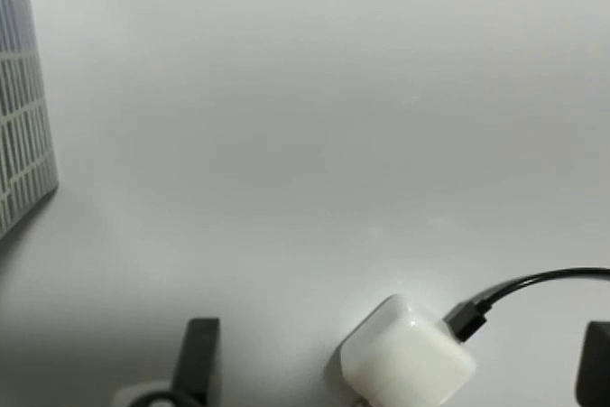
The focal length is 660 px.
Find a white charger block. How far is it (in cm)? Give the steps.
Pixel: (408, 365)
Opposite edges: (364, 320), (445, 401)
Size in the image = √((445 - 364)² + (401 - 320)²) = 115 px
Physical size ≈ 5.0 cm
Depth = focal length · physical size / size in the image = 660 · 5.0 / 115 = 28.7 cm
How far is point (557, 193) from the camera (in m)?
0.289
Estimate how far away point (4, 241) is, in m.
0.297
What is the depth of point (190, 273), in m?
0.303
